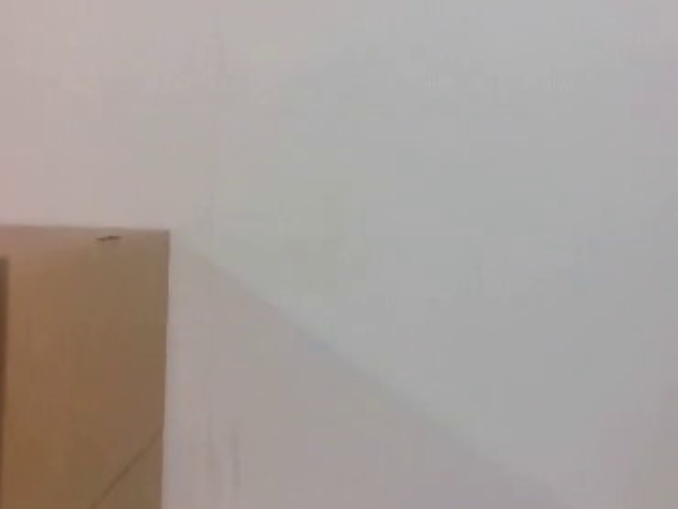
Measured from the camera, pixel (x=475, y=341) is 78.5 centimetres away.
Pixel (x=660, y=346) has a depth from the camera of 78.3 centimetres.
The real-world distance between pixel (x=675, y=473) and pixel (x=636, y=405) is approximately 5.6 centimetres.
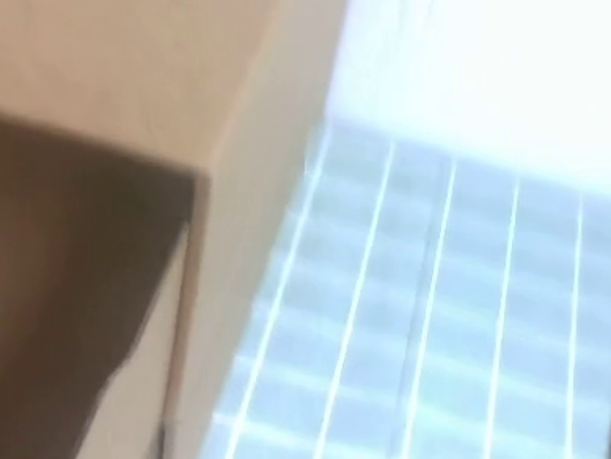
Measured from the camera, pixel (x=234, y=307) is 47.3 centimetres away.
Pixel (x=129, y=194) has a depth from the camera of 29.1 centimetres.
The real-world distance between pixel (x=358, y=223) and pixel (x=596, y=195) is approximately 19.6 centimetres.
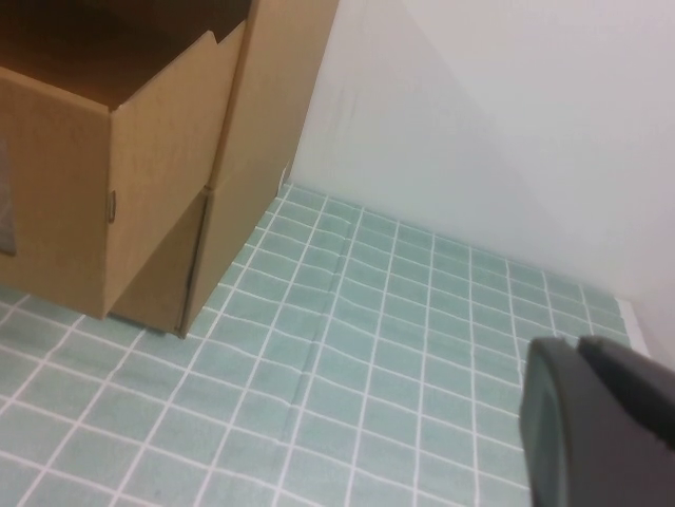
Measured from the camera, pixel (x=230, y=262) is 62.5 centimetres away.
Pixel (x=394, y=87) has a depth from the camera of 73.3 centimetres.
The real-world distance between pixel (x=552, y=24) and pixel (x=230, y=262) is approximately 41.1 centimetres.
